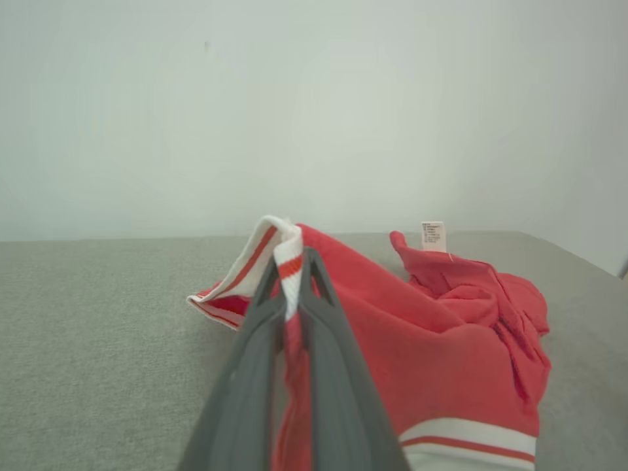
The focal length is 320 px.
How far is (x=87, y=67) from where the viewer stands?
0.443 metres

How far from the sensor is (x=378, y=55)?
1.907 ft

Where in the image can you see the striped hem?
[289, 261]

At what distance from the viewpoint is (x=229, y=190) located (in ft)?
1.915

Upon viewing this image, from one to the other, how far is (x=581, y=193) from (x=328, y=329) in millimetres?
1111

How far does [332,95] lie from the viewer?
58.2cm

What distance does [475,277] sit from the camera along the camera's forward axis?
0.325m

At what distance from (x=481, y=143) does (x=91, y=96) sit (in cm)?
75.6

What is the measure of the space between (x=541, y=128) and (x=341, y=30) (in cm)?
54.1

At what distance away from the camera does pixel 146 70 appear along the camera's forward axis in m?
0.471

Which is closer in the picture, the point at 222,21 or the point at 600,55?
the point at 222,21

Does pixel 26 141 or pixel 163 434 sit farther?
pixel 26 141

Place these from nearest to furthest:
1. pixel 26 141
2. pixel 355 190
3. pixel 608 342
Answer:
pixel 608 342 → pixel 26 141 → pixel 355 190

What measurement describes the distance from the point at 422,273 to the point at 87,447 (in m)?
0.337

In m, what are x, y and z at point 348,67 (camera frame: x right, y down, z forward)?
(0.061, -0.295, 0.572)

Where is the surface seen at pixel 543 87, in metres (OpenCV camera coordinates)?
(0.503, -0.324, 0.727)

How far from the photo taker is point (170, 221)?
0.567m

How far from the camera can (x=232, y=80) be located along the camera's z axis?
516 mm
